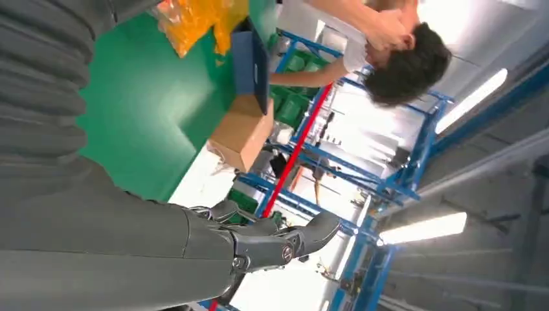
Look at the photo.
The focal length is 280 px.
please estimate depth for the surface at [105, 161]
About 49.6 centimetres.

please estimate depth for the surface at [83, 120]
About 41.0 centimetres.

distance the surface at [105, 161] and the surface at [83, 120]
About 10.8 centimetres.

